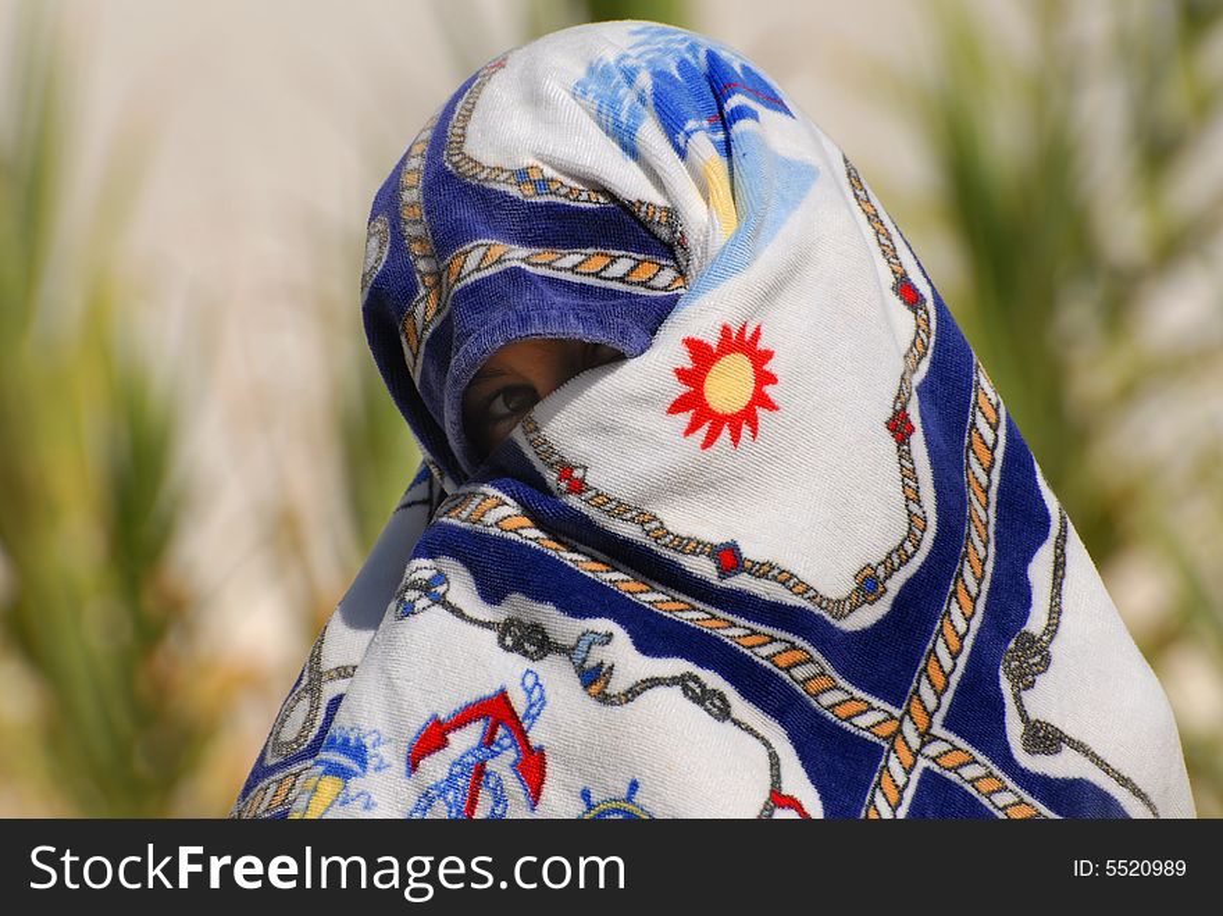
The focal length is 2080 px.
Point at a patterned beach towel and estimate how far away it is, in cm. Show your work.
Pixel: (699, 495)
Edge pixels: (407, 154), (970, 815)
Apparent size = √((970 − 407)² + (815 − 154)²) = 868 px
True size ≈ 48.0 cm
Distance = focal length × true size ÷ apparent size = 2080 × 48.0 ÷ 868 = 115.0 cm
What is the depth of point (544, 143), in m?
1.188
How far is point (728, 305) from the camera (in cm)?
112.9
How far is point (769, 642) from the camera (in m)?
1.129
